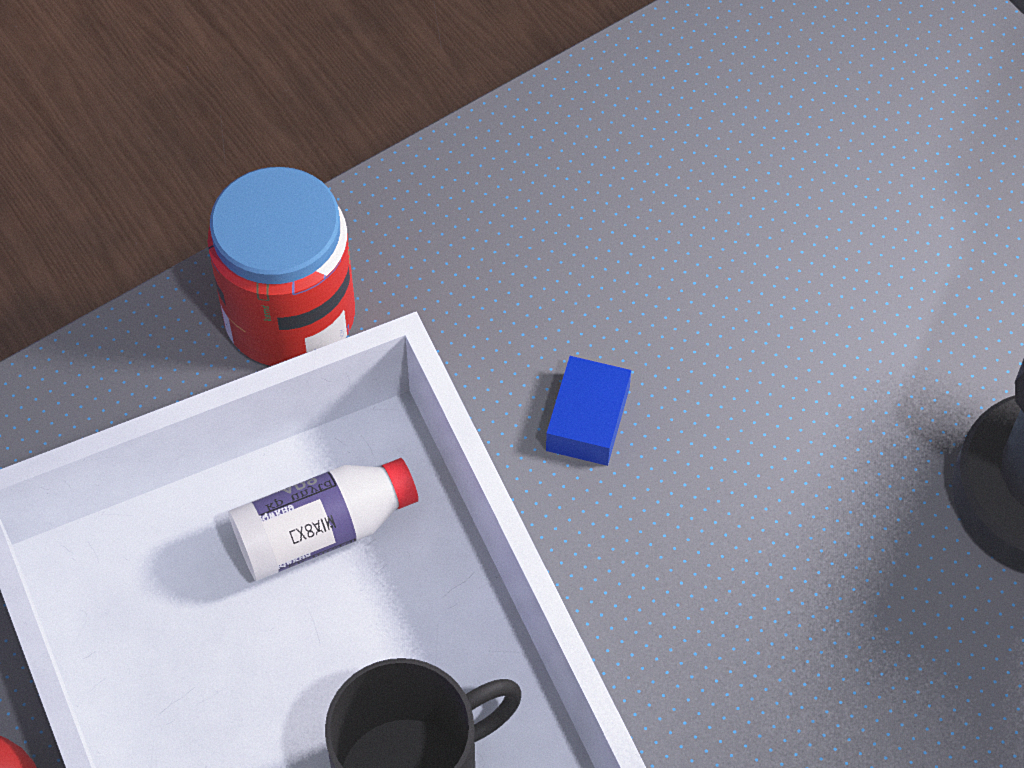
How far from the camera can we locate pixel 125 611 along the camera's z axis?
1.375 metres

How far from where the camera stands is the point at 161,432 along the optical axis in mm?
1362

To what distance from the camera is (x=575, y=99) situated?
1.576 m

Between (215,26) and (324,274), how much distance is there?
143.3cm

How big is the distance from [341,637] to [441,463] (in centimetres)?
13.6

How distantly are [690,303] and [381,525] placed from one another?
0.868ft

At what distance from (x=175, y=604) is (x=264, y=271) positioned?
21.6 centimetres

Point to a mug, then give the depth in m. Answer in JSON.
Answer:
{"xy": [411, 717], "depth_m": 1.333}

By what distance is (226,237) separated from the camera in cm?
137.7

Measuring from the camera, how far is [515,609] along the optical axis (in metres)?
1.377

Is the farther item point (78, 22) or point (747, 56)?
point (78, 22)

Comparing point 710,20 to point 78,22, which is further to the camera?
point 78,22

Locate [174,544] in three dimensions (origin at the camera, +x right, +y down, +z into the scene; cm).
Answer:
(-21.4, 10.2, 139.8)

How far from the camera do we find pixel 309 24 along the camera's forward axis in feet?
9.016

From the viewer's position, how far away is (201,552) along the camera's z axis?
4.578 feet

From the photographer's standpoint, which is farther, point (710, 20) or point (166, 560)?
point (710, 20)

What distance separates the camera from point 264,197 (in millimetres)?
1392

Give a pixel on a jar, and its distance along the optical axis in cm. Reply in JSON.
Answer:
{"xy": [281, 264], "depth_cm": 136.7}

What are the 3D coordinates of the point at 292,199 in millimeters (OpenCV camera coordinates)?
(-139, -116, 1391)
